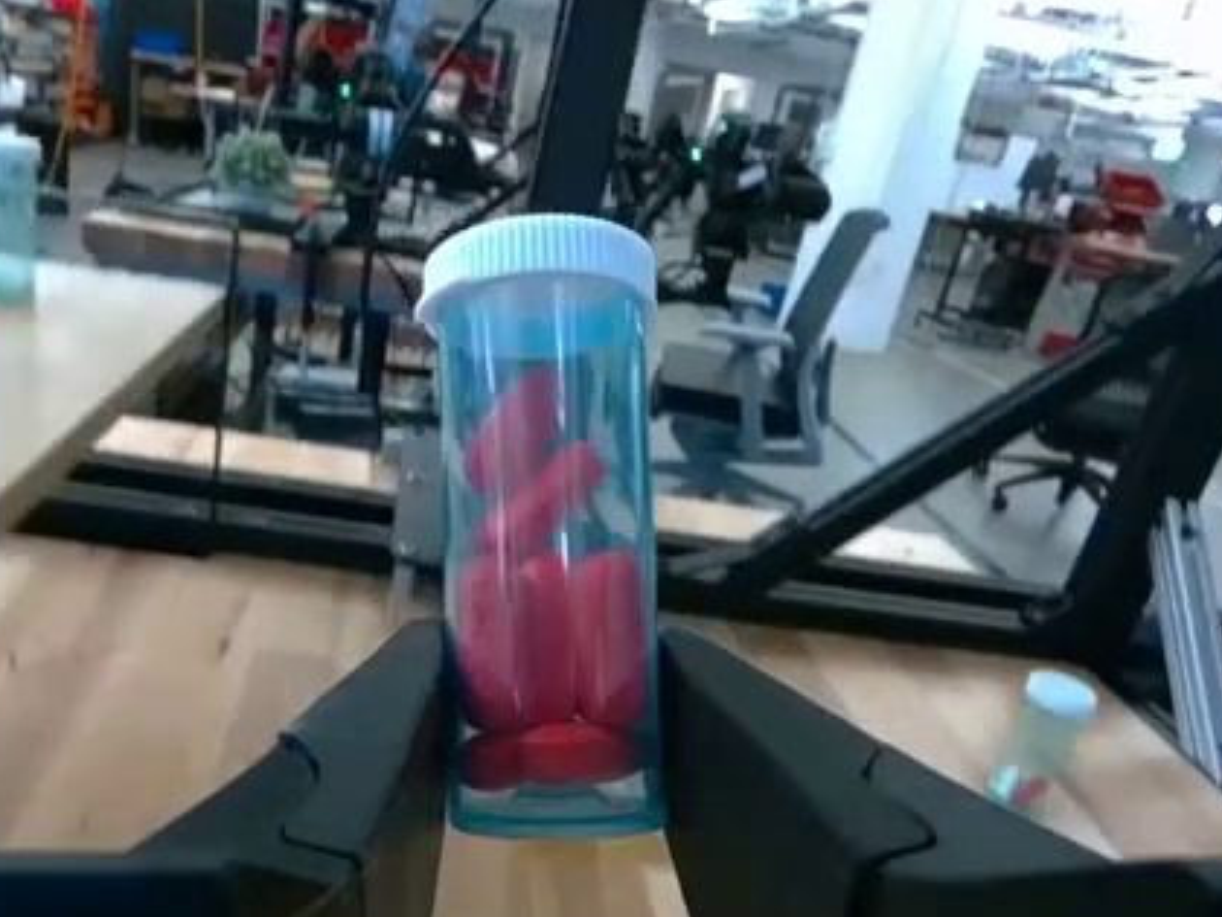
1. What's the actual width across the blue bottle @ <539, 310> (centimetres)?
about 2.1 centimetres
2. Give me the longest visible dimension of the blue bottle @ <539, 310>. Give it in centimetres.
about 6.2 centimetres
